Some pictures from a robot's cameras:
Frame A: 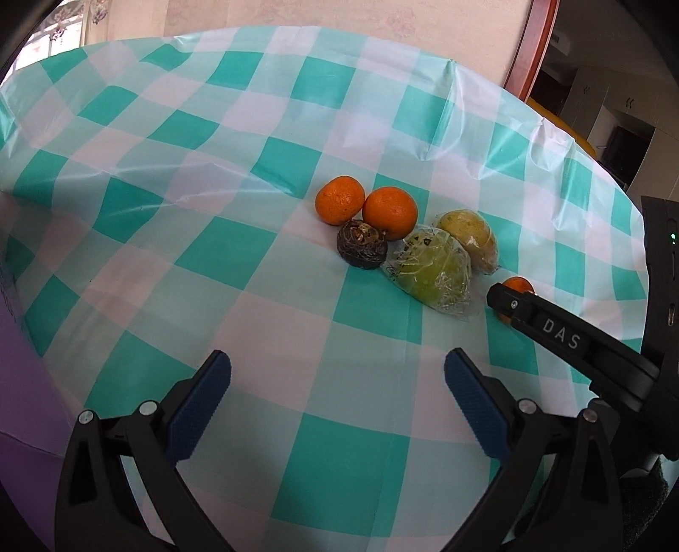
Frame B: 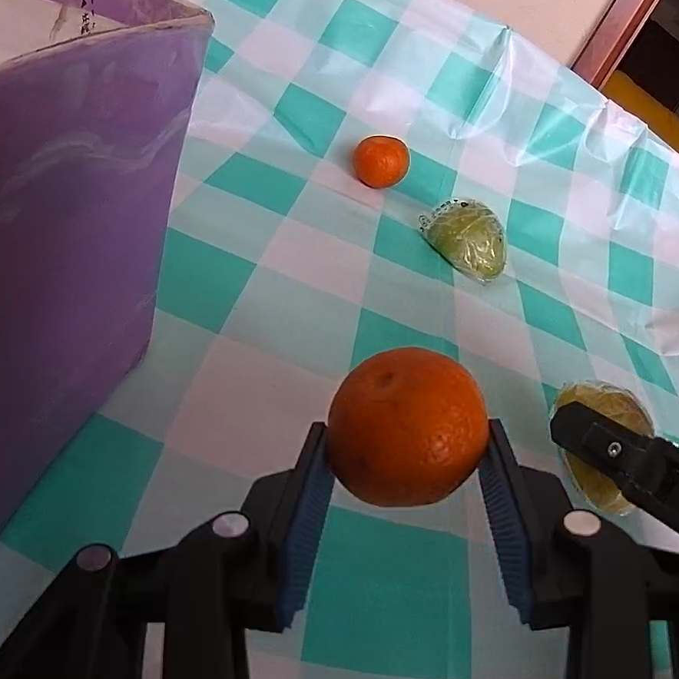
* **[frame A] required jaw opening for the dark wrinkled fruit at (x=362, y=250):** 3.8 centimetres
